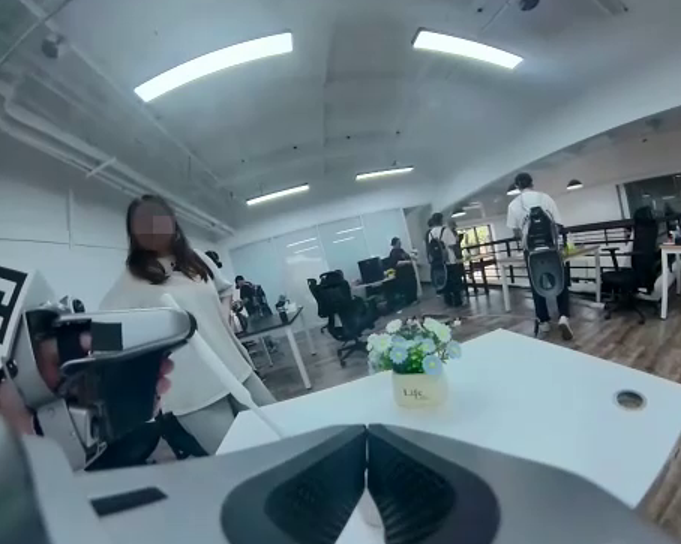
1. How far away does the point @ (x=227, y=378) sit from the point where this was shot? (in feet)
0.6 ft
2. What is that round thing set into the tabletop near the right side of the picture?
It looks like a round cable hole with a metallic rim.
3. How far does the camera sit from the surface at (x=381, y=119)? (in feet)
13.3 ft
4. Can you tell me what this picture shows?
It shows a bright open office seen from a gripper's camera, with a white table holding a pot of flowers, a person standing on the left holding a device, and other people and desks in the background.
5. For this photo, is the surface at (x=492, y=170) or the surface at (x=434, y=189) closer to the camera?
the surface at (x=492, y=170)
6. am i right that the surface at (x=324, y=152) is further from camera than the surface at (x=336, y=324)
(Y/N)
Y
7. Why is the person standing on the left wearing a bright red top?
The top that person is wearing is actually white or cream, not red.
